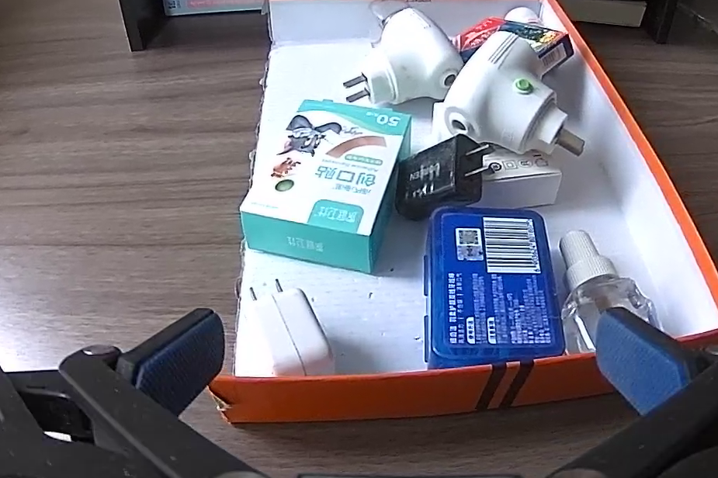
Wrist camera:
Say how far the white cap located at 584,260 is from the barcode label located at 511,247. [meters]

I'd say 0.040 meters.

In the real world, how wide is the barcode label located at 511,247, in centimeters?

2.6 centimeters or so.

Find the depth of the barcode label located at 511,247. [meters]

The camera is 0.270 meters from the barcode label located at 511,247.

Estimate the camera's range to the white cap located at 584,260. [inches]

The camera is 10.9 inches from the white cap located at 584,260.

